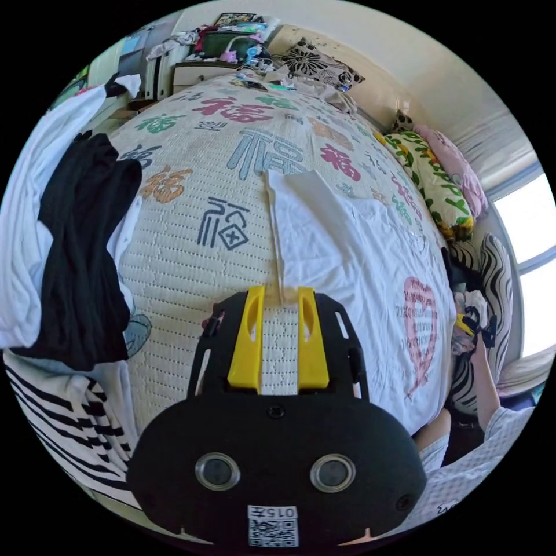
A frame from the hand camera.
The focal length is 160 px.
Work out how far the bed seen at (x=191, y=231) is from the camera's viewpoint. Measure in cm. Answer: 15.8
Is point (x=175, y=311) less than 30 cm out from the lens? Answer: Yep.
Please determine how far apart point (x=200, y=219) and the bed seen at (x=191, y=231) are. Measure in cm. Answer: 1.9
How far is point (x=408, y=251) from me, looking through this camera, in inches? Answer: 13.6
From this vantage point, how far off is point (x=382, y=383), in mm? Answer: 208
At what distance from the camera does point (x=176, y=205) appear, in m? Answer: 0.156
